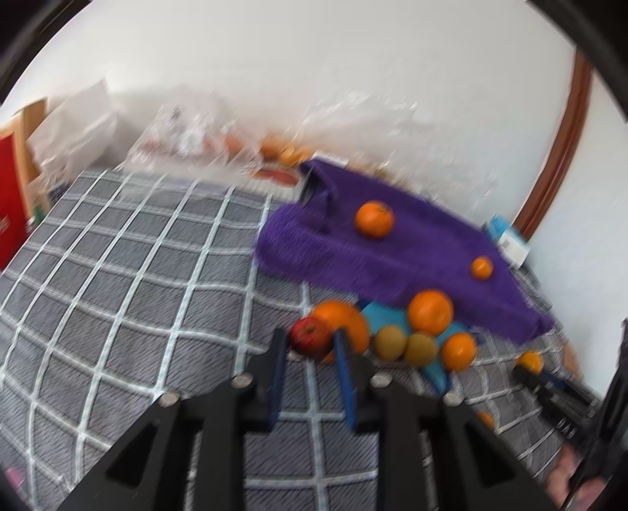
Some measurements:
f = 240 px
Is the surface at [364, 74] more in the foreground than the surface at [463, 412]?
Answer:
nope
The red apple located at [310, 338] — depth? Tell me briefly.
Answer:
About 11.7 cm from the camera.
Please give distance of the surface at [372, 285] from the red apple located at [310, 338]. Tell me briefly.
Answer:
Close to 8.9 cm.
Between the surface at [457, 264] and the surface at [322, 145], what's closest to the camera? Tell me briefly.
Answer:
Closer: the surface at [457, 264]
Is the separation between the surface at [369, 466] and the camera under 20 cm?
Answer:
yep
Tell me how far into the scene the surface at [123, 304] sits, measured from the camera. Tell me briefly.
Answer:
Roughly 12.4 cm from the viewpoint.
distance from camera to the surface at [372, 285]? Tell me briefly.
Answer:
Around 18.8 cm.
